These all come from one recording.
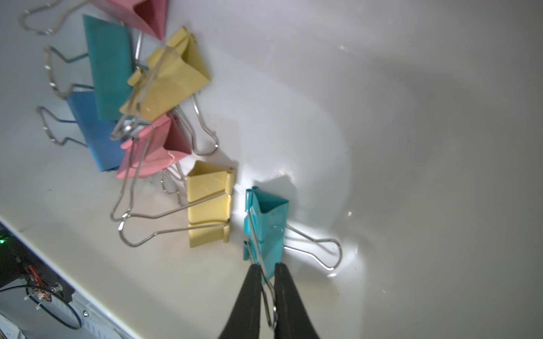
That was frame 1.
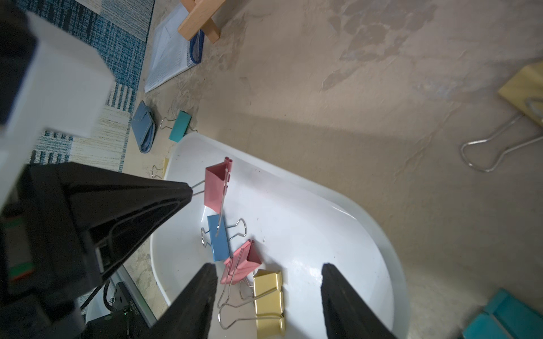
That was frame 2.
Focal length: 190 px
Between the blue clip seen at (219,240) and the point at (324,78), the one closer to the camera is the point at (324,78).
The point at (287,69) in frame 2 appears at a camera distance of 22.0 cm.
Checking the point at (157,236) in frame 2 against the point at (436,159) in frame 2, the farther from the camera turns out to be the point at (157,236) in frame 2.
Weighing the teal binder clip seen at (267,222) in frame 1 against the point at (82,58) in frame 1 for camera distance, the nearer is the teal binder clip seen at (267,222) in frame 1.
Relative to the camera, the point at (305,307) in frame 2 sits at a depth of 17.4 cm.
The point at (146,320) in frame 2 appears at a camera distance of 34.6 cm.
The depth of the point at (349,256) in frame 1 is 11.6 cm.
